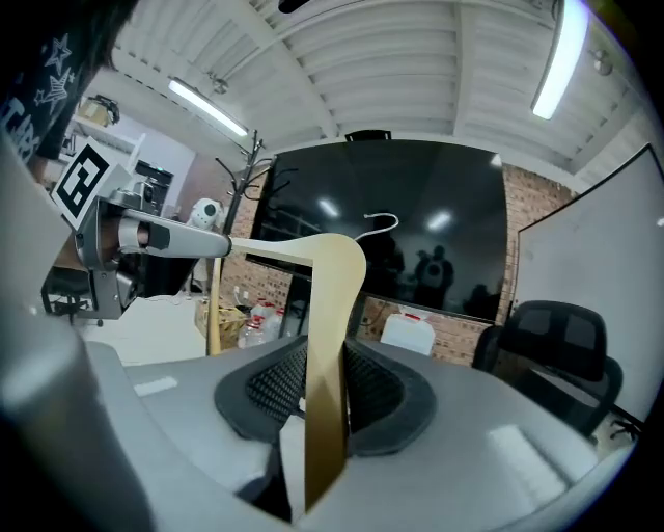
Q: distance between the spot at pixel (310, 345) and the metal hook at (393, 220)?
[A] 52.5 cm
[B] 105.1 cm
A
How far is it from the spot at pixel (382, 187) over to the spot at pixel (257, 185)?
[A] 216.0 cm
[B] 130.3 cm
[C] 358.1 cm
A
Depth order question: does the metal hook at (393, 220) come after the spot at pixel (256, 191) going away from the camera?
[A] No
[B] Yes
A
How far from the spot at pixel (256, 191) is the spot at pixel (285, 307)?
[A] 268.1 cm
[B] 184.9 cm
B
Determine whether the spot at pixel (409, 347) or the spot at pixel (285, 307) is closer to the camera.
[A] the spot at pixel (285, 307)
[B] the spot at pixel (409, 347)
B
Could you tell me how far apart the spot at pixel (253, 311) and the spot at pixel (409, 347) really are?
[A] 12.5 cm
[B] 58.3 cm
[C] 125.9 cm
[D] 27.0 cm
C
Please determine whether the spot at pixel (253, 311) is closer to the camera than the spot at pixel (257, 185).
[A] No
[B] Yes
B
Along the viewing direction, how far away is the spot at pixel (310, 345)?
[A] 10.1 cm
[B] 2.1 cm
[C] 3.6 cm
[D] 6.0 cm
A
